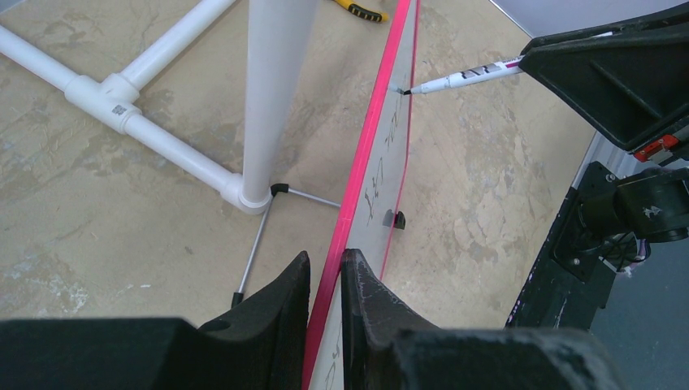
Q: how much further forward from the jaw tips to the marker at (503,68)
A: around 0.126 meters
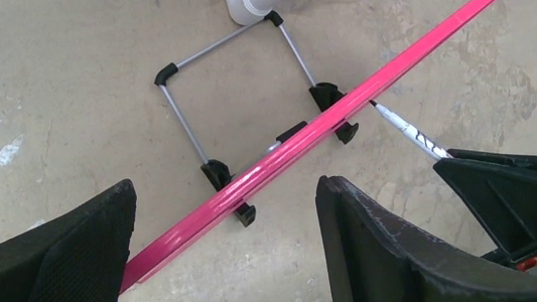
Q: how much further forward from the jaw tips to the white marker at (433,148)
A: around 0.118 meters
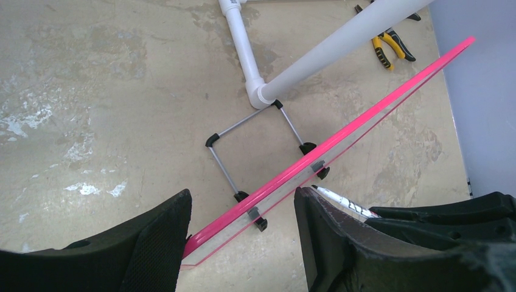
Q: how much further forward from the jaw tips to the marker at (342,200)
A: around 0.068 meters
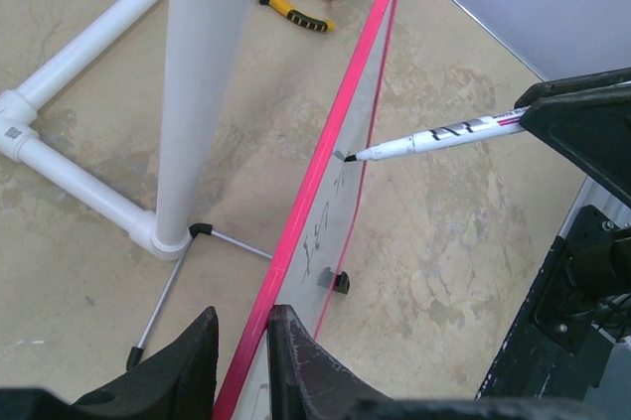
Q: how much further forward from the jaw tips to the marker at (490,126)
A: around 0.083 meters
